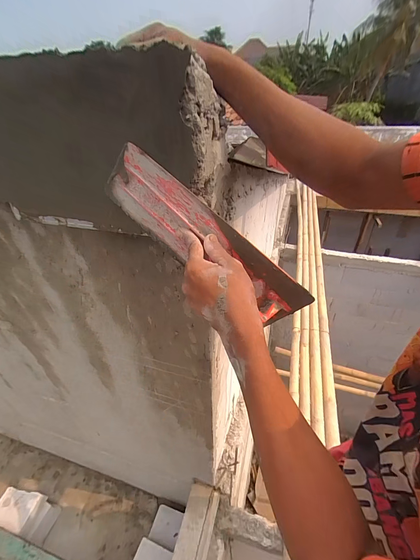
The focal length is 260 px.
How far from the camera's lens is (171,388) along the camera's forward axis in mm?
705

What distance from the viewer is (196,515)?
1027 millimetres

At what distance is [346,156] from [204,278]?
0.756 feet

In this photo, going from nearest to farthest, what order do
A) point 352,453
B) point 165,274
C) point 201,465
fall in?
point 352,453 → point 165,274 → point 201,465

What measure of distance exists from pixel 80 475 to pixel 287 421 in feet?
6.71

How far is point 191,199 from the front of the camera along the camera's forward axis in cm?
31.2

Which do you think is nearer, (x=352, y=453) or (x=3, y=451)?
(x=352, y=453)

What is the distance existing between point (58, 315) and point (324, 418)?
4.406ft

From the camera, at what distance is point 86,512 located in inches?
59.95

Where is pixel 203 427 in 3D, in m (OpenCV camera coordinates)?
(-0.019, 0.440, 0.776)

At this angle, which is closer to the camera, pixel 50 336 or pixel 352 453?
pixel 352 453

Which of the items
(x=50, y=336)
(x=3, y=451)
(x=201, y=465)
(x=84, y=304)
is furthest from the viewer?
(x=3, y=451)

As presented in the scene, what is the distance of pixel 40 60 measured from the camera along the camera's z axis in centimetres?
28.5

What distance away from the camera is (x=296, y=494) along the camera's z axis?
0.21 m

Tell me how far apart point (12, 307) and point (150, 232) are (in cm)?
61.4

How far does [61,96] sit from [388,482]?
54.9 centimetres

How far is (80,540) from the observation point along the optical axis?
1436mm

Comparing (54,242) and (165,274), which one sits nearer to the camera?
(165,274)

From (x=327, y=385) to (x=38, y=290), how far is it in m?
1.47

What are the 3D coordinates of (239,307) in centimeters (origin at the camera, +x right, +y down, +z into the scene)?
(3.0, 2.8, 26.6)

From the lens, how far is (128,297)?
21.08 inches

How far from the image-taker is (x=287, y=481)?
215mm

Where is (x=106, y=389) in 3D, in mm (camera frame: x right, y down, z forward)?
(-333, 354, 841)
